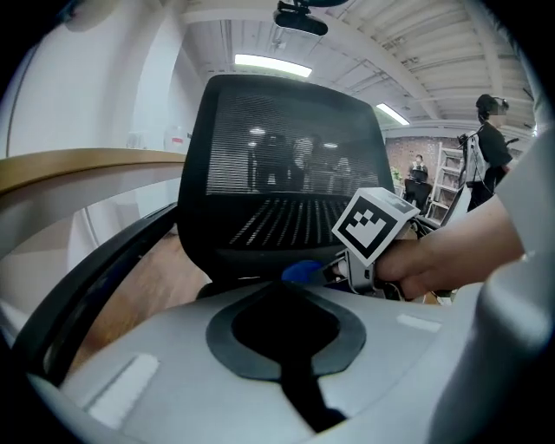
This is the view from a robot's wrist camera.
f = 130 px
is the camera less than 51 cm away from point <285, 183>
yep

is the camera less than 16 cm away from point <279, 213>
nope

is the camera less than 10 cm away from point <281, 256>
nope

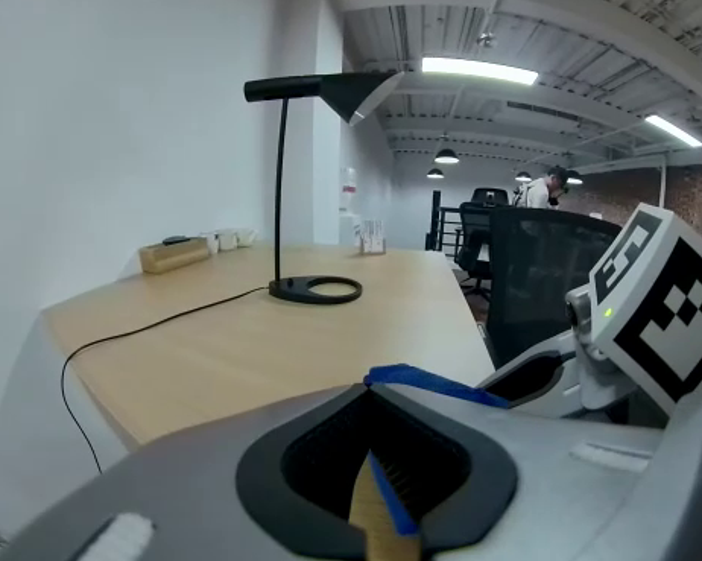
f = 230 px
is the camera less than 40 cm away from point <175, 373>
yep

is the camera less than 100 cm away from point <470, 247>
nope

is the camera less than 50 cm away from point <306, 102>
nope

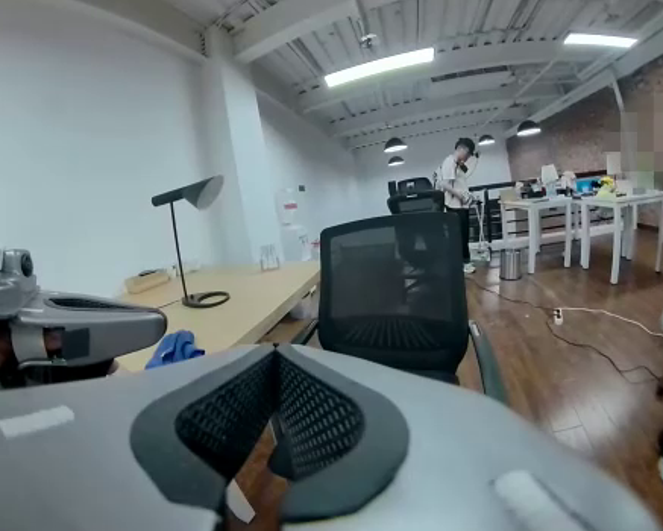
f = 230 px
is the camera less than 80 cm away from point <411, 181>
nope

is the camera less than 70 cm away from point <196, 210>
nope

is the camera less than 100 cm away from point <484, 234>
nope

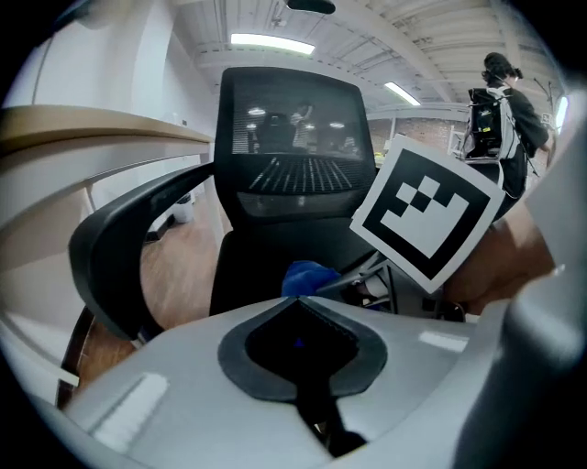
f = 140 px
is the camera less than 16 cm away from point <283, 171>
nope

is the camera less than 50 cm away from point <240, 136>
yep

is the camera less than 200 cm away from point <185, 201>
yep

